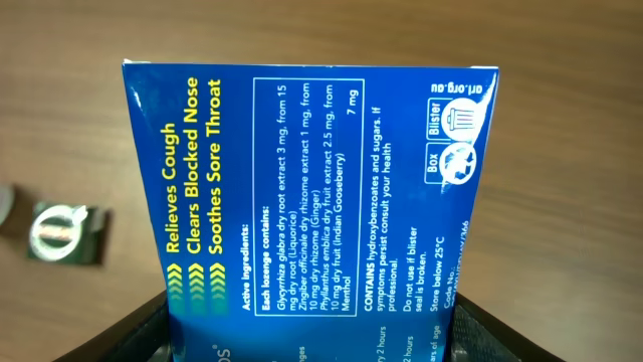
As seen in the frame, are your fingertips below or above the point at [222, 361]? Above.
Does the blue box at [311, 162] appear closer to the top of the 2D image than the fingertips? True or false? True.
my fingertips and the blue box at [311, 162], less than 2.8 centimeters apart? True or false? False.
